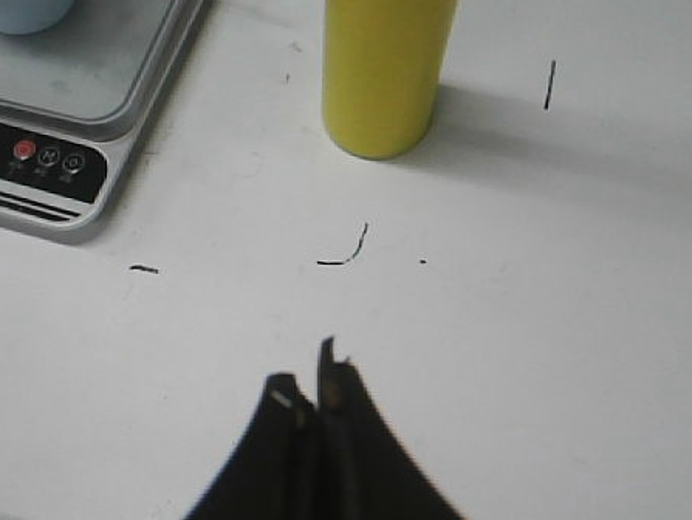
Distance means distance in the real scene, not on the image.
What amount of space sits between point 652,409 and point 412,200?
15.8 cm

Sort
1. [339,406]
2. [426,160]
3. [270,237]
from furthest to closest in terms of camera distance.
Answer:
[426,160] → [270,237] → [339,406]

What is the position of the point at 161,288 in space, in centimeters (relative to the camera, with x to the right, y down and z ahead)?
(-9.7, 1.5, 39.6)

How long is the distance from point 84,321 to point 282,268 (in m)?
0.105

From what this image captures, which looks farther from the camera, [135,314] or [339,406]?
[135,314]

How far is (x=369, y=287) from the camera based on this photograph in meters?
0.403

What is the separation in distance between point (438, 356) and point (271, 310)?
88 millimetres

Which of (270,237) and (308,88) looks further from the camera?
(308,88)

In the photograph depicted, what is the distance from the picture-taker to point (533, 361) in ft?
1.278

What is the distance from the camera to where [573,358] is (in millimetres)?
392

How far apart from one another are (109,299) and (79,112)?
4.00 inches

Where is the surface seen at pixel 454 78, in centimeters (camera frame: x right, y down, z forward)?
(6.6, -11.1, 46.7)

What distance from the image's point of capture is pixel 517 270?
412 mm

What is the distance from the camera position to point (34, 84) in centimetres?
40.4

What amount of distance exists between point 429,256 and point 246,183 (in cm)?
10.9

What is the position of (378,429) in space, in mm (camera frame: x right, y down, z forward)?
(4, 20, 94)

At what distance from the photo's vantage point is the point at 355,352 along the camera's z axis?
0.387 metres

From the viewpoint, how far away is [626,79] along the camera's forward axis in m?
0.471

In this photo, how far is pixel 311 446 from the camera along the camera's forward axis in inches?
3.63

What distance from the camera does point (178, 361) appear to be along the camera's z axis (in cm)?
38.0

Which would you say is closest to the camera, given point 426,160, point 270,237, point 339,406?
point 339,406

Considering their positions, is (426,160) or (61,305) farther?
(426,160)

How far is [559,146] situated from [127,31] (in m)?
0.257
